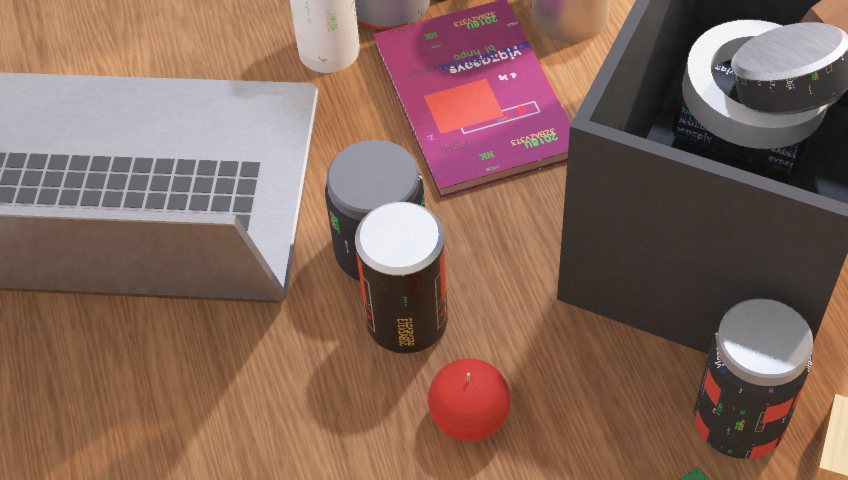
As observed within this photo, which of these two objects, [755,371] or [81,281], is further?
[81,281]

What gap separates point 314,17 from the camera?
3.964 ft

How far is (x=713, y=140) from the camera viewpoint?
3.780 ft

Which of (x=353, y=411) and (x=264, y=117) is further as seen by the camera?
(x=264, y=117)

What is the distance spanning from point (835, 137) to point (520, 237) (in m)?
0.296

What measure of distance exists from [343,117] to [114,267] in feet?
0.933

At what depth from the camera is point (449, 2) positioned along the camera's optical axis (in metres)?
1.313

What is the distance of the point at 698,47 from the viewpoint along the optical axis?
1046mm

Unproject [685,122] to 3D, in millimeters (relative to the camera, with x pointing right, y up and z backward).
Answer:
(220, 99, -1152)

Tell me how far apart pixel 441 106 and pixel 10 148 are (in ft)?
1.263

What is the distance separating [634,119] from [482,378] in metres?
0.258

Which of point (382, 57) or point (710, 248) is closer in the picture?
point (710, 248)

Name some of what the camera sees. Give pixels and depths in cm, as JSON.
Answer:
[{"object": "laptop", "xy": [152, 169], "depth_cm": 119.4}, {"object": "book", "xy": [475, 97], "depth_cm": 122.5}]

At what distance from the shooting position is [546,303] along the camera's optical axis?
3.651ft

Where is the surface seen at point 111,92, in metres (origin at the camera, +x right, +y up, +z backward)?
(-0.285, 0.135, -1.247)

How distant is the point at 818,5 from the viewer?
1.032 m

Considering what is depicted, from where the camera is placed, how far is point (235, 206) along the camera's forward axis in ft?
3.825

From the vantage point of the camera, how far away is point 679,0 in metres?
1.121
